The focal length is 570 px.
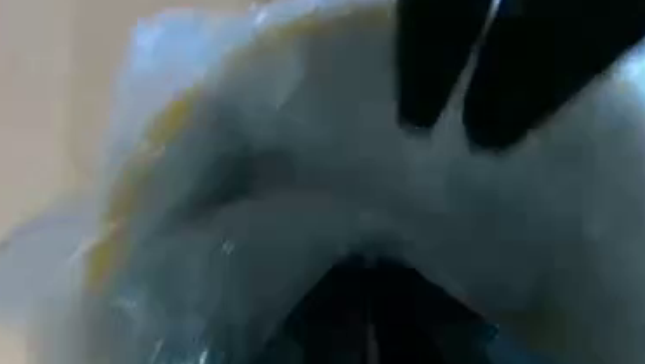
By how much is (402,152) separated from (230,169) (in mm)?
36

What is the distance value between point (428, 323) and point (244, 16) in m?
0.085

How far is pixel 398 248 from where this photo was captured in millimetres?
115

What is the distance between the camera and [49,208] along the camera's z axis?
0.135 meters

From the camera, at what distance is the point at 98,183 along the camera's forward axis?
13.4 centimetres

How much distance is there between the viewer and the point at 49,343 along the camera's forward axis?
0.454 ft

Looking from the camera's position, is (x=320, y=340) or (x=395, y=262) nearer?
(x=320, y=340)

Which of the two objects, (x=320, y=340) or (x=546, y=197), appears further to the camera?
(x=546, y=197)

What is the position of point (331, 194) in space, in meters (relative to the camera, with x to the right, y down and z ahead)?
(0.002, 0.003, 0.116)

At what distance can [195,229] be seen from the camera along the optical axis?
0.117 m

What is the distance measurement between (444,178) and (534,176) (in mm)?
19

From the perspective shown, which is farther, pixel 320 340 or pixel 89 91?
pixel 89 91

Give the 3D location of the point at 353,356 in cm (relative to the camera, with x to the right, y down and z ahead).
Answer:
(0.4, 2.1, 6.8)

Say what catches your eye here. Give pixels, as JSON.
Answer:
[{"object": "mug", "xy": [418, 227]}]

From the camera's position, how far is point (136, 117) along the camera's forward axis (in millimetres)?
133

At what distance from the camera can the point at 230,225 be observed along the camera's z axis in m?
0.116

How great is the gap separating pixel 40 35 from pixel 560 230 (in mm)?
121

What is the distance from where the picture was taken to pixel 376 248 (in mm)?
114
